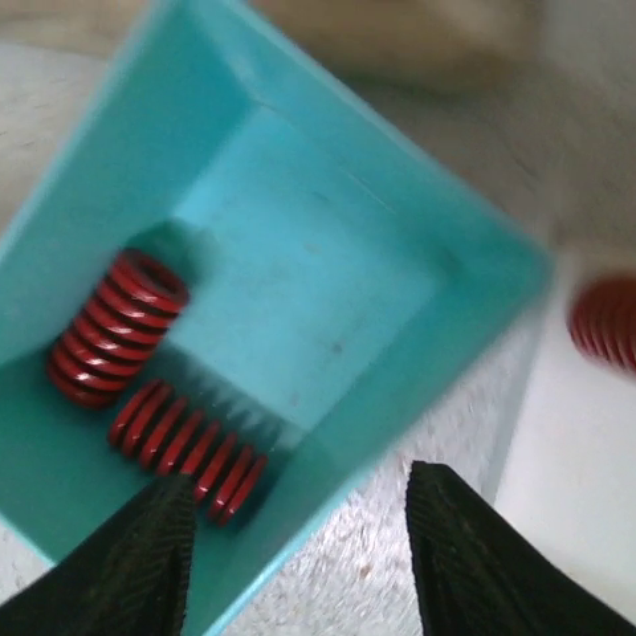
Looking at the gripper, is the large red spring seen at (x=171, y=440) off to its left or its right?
Left.

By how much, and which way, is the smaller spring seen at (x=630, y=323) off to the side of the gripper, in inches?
Right: 3 in.

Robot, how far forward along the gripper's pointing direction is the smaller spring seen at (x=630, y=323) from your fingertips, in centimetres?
4 cm.

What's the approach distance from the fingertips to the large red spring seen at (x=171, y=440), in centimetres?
7 cm.

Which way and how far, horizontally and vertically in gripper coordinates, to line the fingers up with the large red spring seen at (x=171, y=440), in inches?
Left: 2 in; down: 2 in.

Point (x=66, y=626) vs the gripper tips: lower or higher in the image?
Lower.

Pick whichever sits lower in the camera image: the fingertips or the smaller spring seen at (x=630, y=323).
The fingertips.

